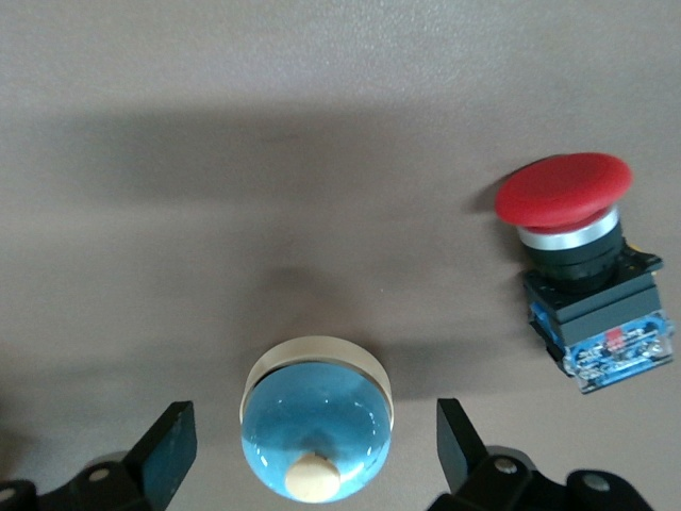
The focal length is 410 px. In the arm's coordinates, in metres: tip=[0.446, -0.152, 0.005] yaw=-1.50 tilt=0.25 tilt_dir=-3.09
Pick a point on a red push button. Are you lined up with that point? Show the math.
Red push button: at (580, 267)
Where the gripper would land: (315, 407)
Gap right in the picture ~ 0.084 m
Gap up in the picture ~ 0.065 m
Picture right, in the arm's axes = (cos(yaw), sin(yaw)) = (cos(-1.50), sin(-1.50)) = (0.071, -0.997)
Picture up, in the arm's axes = (-sin(yaw), cos(yaw)) = (0.997, 0.071)
Move = gap right * picture right + gap up * picture up = 0.084 * (0.071, -0.997) + 0.065 * (0.997, 0.071) = (0.071, -0.079) m
New position = tip + move = (0.446, -0.152) + (0.071, -0.079) = (0.517, -0.231) m
Distance to move = sqrt(0.071**2 + (-0.079)**2) = 0.106 m
Lined up (within 0.02 m)? 0.106 >= 0.02, so no
